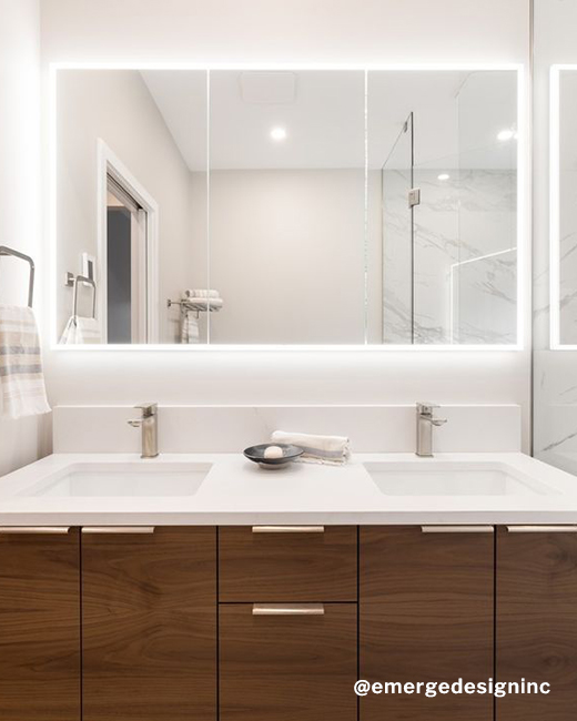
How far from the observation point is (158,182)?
1624mm

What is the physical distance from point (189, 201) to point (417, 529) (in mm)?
1292

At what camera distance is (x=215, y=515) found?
1.03 metres

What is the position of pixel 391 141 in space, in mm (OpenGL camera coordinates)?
(364, 778, -1612)

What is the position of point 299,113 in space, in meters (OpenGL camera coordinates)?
(0.04, 0.87, -1.60)

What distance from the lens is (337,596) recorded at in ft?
3.43

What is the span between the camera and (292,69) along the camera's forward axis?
5.20 feet

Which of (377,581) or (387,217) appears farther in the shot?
(387,217)

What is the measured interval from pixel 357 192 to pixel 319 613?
1.32m

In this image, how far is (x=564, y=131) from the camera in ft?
4.74

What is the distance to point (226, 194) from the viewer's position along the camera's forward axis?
1616 millimetres

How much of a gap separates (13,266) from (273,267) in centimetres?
84

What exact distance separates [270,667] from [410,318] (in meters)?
1.14

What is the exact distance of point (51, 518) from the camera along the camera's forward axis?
1.03m

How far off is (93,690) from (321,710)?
53cm

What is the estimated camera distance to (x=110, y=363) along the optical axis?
1616mm

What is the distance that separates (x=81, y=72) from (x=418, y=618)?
198 cm

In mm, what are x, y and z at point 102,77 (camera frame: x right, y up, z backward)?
(-653, 996, -1596)

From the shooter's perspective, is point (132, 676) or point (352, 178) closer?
point (132, 676)

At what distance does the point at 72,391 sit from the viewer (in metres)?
1.62
